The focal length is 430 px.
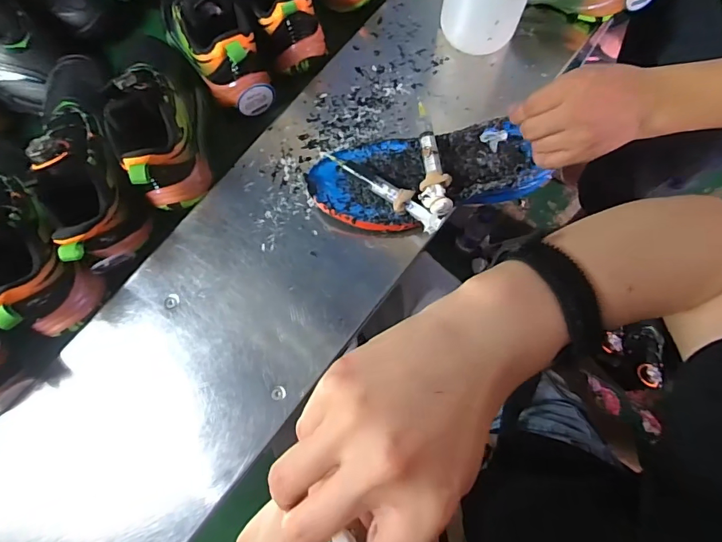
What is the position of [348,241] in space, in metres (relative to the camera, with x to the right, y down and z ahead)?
(-0.014, -0.033, 0.483)

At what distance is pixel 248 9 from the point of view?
495 millimetres

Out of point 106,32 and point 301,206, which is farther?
point 106,32

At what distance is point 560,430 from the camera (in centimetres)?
47.8

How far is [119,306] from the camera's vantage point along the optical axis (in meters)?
0.472

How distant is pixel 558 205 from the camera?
1257 millimetres

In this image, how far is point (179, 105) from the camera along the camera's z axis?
0.483 m

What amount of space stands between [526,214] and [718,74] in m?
0.948

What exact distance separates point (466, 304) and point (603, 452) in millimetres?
383

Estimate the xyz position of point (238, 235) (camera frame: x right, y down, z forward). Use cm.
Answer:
(-13.8, -4.0, 48.6)

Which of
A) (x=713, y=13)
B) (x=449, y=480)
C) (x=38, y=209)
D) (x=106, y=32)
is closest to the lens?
(x=449, y=480)

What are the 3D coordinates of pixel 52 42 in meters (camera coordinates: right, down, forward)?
(-0.378, -0.279, 0.528)

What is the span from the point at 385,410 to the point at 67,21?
641mm

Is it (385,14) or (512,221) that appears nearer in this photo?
(385,14)

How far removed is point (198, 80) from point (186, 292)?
0.273 metres

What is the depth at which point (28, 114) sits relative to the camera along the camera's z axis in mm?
537

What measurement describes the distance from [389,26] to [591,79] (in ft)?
0.968

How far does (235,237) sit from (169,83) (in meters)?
0.192

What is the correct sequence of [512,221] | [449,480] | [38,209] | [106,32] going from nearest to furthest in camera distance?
[449,480] → [38,209] → [106,32] → [512,221]

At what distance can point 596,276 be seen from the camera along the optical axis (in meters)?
0.220

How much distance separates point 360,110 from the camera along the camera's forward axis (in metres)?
0.520

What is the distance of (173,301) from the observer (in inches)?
18.56

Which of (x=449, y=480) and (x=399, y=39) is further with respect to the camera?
(x=399, y=39)
